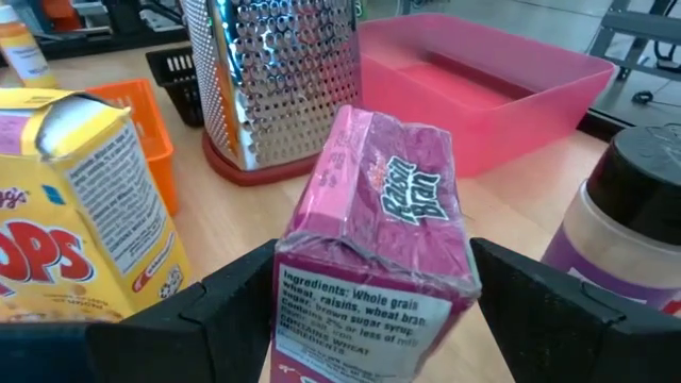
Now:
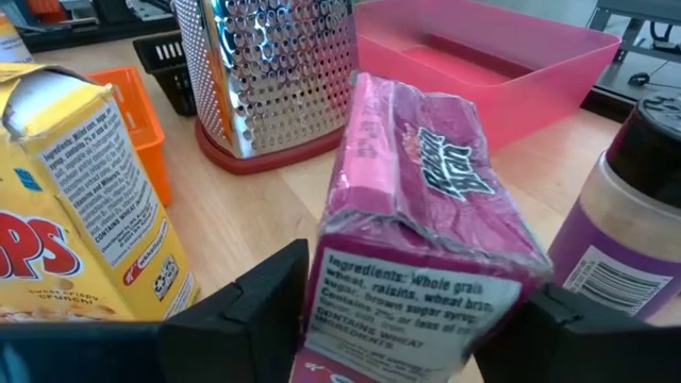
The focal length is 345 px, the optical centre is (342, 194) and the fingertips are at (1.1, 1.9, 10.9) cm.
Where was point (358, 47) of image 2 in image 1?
[361, 66]
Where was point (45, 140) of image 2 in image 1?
[71, 161]
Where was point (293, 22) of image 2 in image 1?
[299, 44]
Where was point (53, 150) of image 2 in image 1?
[78, 169]
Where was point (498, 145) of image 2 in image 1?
[493, 165]
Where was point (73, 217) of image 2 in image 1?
[92, 229]
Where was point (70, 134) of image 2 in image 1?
[92, 154]
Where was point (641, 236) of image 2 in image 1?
[616, 262]
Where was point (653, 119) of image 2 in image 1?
[626, 155]
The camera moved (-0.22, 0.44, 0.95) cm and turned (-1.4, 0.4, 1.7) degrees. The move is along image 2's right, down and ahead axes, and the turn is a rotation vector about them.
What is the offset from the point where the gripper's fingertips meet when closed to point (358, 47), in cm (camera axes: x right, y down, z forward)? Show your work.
Same point in image 1: (361, 66)
Lens distortion: small
Corrected for the turn = (361, 66) rotated by (1.4, -0.4, -1.7) degrees = (355, 56)
Parallax in y = 56 - 47 = 9 px, too small to triangulate
Depth by eye ≈ 31.1 cm
Right of the camera = (x - centre x) * depth / focal length = (358 - 342) * 31.1 / 345 = 1.4 cm
Down from the camera = (y - centre y) * depth / focal length = (47 - 194) * 31.1 / 345 = -13.3 cm
From the fingertips = (right, down, depth) - fingertips = (1.4, -13.3, 31.1) - (1.1, 1.9, 10.9) = (0.3, -15.2, 20.2) cm
Would the fingertips close on that exact spot? no
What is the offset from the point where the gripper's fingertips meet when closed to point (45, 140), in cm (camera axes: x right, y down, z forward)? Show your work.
Same point in image 1: (71, 161)
Lens distortion: small
Corrected for the turn = (71, 161) rotated by (1.4, -0.4, -1.7) degrees = (65, 160)
Parallax in x = 65 - 45 = 20 px
Pixels from centre = 65 - 342 = -277 px
Depth = (focal length * move right - pixels from centre * move ahead) / parallax = (345 * (-0.22) - (-277) * 0.95) / 20 = (-75.9 - (-263.15)) / 20 = 187.25 / 20 = 9.4 cm
Right of the camera ≈ -8.2 cm
Down from the camera ≈ -1.5 cm
From the fingertips = (right, down, depth) - fingertips = (-8.2, -1.5, 9.4) - (1.1, 1.9, 10.9) = (-9.3, -3.4, -1.5) cm
Would the fingertips close on that exact spot? no
